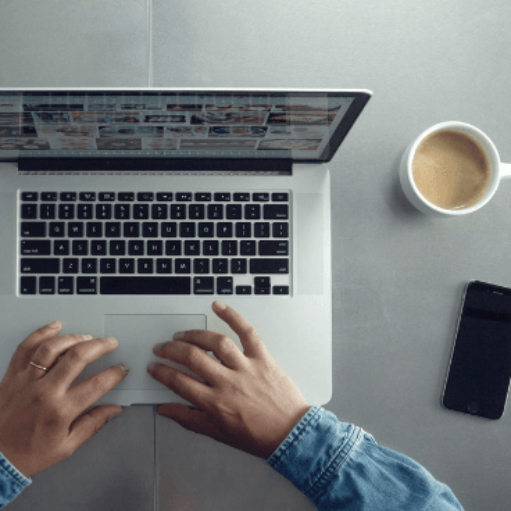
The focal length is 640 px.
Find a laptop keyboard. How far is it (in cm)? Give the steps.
Position in the image: (154, 243)
Opposite edges: (21, 243), (290, 243)
Apparent size = 290 − 21 = 269 px
Actual size ≈ 26.6 cm
Distance = focal length × actual size / apparent size = 640 × 26.6 / 269 = 63.3 cm
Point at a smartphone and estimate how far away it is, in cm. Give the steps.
Position in the image: (485, 350)
Opposite edges: (471, 414), (497, 286)
Apparent size = √((497 − 471)² + (414 − 286)²) = 131 px
Actual size ≈ 13.6 cm
Distance = focal length × actual size / apparent size = 640 × 13.6 / 131 = 66.4 cm
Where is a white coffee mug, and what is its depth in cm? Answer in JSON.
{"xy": [490, 156], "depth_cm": 63.8}
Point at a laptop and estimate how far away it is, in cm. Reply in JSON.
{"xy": [156, 222], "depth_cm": 63.2}
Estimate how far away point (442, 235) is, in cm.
68.0
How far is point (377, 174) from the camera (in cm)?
68.3
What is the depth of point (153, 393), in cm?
62.5
